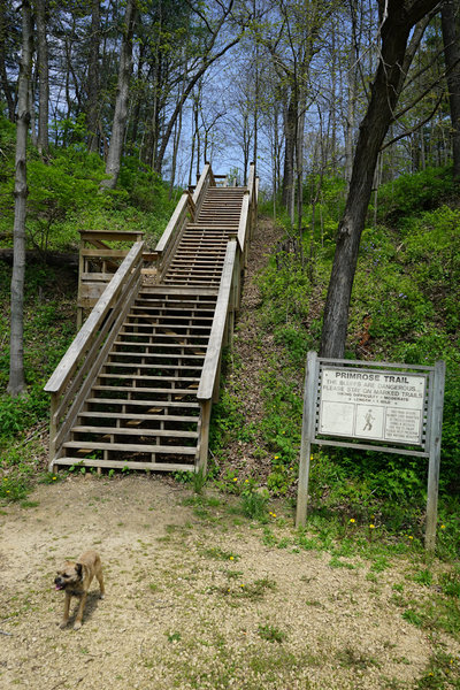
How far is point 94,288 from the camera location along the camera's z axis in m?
7.47

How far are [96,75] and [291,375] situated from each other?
19.2 metres

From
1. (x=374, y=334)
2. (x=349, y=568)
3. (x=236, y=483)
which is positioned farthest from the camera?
(x=374, y=334)

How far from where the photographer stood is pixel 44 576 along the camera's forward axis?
3.08m

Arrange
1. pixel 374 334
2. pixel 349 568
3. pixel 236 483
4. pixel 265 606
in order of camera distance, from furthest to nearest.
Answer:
pixel 374 334
pixel 236 483
pixel 349 568
pixel 265 606

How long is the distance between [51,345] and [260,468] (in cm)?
456

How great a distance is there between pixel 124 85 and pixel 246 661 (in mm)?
16312

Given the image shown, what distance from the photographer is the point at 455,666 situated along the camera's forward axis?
239 centimetres

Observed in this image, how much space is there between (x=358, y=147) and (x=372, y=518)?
476 cm

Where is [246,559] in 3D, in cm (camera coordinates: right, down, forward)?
(14, 182, 344)

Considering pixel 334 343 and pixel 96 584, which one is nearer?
pixel 96 584

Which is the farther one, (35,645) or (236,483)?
(236,483)

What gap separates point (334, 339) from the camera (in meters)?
5.80

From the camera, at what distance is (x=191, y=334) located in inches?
283

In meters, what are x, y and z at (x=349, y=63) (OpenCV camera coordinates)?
(2.98, -7.04, 10.16)

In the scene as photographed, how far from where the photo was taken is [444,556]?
3.57m

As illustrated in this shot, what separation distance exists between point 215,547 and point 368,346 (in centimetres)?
455

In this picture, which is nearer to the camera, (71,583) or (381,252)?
(71,583)

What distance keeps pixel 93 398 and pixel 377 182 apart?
10.3m

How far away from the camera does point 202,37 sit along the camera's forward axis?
21047mm

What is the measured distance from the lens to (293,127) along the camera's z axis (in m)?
15.3

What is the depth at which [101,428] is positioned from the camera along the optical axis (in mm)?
5211

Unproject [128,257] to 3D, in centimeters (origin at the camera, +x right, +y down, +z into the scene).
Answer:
(-180, -155, 716)
